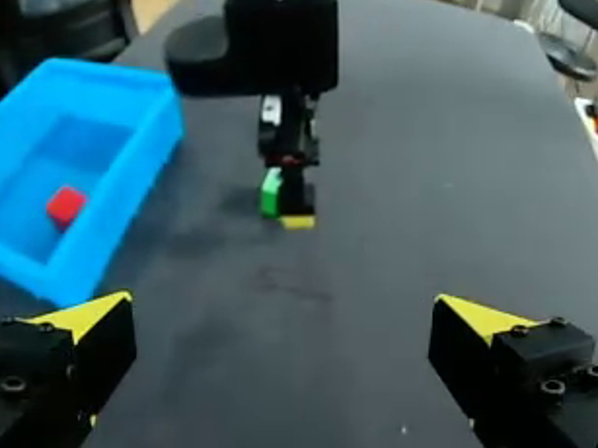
1. Which is nearer to us in this shot, the spot at pixel (x=121, y=258) or the spot at pixel (x=495, y=67)?
The spot at pixel (x=121, y=258)
2. Which is nearer to us in this shot, the spot at pixel (x=462, y=2) or the spot at pixel (x=96, y=32)?
The spot at pixel (x=96, y=32)
3. Which is nearer to us in this shot, the spot at pixel (x=112, y=154) or the spot at pixel (x=328, y=423)?
The spot at pixel (x=328, y=423)
4. From the viewpoint of this shot, is the spot at pixel (x=145, y=240) under 50cm away?
Yep
5. Could you tell me how far apart the spot at pixel (x=112, y=154) and the spot at pixel (x=462, y=2) really are?
Approximately 306.3cm
6. Length of the straight line joining the spot at pixel (x=121, y=258) and the spot at pixel (x=328, y=423)?
Approximately 20.2cm
